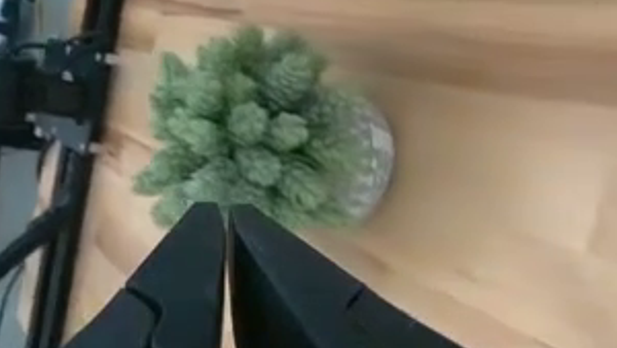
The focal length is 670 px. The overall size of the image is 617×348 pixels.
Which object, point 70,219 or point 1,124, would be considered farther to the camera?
point 70,219

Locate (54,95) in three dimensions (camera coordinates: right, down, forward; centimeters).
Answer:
(-29.3, -9.0, 73.7)

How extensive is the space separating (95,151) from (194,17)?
23.6 cm

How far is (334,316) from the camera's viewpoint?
7.2cm

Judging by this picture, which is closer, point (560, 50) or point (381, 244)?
point (560, 50)

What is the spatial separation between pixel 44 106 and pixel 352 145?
0.489 m

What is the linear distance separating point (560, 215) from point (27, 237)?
599 millimetres

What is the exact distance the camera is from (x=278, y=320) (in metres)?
0.078

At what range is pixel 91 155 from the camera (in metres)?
0.775

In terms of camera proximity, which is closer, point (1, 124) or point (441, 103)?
point (441, 103)

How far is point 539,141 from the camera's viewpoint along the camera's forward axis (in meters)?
0.358

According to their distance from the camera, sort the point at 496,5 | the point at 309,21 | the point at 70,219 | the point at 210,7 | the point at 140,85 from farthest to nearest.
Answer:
the point at 70,219 > the point at 140,85 > the point at 210,7 > the point at 309,21 > the point at 496,5

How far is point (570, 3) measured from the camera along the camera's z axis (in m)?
0.351

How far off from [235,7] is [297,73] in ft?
0.843

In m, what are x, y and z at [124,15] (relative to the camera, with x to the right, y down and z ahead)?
(-0.213, -0.184, 0.748)

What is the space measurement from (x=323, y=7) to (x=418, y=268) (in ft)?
0.639

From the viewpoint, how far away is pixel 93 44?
2.459 feet

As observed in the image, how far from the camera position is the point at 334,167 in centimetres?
35.1

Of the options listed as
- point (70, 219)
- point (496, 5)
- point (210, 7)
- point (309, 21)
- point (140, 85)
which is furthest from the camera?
point (70, 219)

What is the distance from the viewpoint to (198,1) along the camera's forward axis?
62.1cm

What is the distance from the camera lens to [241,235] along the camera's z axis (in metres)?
0.093

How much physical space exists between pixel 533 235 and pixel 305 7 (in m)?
0.235

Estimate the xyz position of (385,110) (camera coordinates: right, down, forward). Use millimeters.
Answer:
(46, -41, 436)
